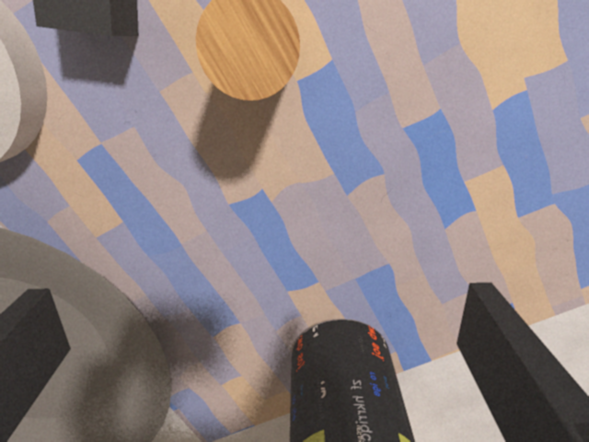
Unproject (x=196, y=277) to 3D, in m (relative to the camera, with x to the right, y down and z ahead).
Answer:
(-0.068, 0.039, 0.279)

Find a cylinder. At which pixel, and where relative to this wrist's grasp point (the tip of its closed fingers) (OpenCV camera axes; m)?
[248, 46], offset (-0.008, -0.088, 0.044)

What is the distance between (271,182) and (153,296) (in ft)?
0.400

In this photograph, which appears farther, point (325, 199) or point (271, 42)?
point (325, 199)

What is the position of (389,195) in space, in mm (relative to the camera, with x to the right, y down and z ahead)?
(60, -16, 252)

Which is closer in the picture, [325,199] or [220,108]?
[220,108]

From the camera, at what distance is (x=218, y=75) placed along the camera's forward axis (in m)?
0.151

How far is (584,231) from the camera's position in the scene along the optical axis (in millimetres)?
261

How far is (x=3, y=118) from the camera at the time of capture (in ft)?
0.689

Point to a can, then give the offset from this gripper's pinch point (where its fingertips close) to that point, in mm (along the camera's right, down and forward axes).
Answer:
(345, 387), offset (38, 72, 130)

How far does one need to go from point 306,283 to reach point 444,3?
0.186m

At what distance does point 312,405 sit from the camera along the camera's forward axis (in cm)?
23.1

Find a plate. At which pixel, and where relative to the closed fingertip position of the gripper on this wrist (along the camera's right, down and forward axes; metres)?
[101,359], offset (-0.139, 0.081, 0.204)

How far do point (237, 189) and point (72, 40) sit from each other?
0.392 feet

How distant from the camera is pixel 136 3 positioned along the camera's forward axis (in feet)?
0.678

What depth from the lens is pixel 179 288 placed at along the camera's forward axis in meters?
0.283

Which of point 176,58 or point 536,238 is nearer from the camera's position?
point 176,58

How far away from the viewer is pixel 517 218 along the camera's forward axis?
0.845 feet

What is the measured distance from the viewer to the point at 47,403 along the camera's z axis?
328 millimetres
